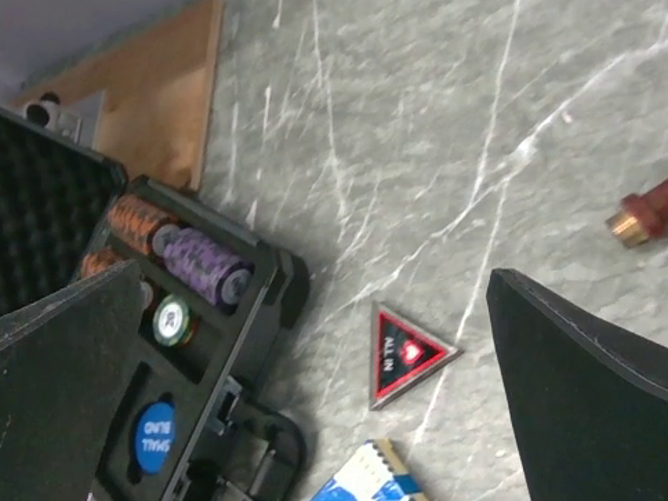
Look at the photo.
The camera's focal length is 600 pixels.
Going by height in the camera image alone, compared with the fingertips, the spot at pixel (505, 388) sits lower.
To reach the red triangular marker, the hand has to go right.
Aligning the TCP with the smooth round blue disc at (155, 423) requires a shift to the left.
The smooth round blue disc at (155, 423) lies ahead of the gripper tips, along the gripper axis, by 79 millimetres.
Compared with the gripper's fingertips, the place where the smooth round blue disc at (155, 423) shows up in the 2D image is lower.
